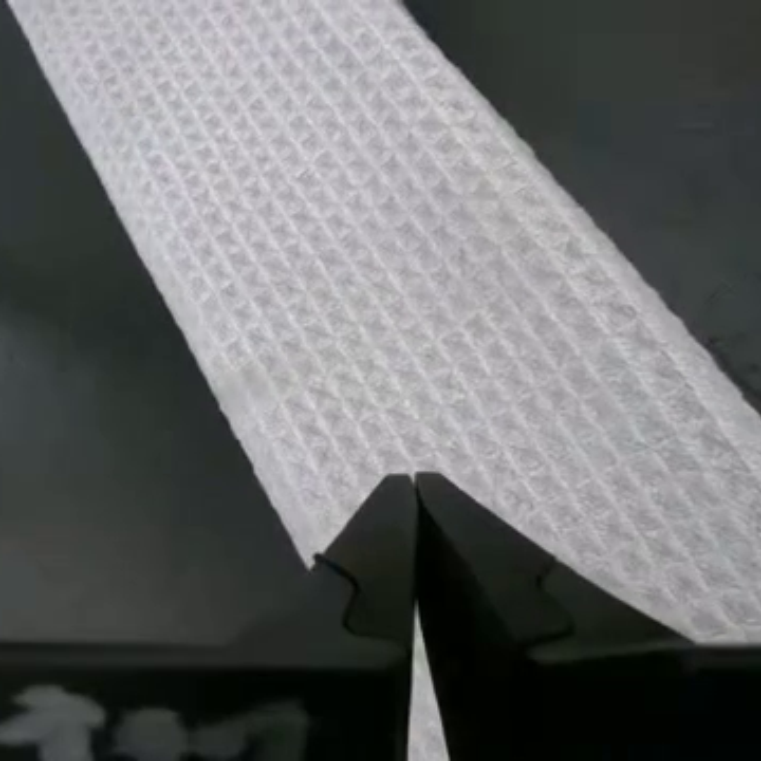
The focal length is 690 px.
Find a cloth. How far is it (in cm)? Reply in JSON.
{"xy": [428, 326], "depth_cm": 16.0}
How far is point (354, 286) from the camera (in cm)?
17.0
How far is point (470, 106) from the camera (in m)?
0.162
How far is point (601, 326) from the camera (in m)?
0.143
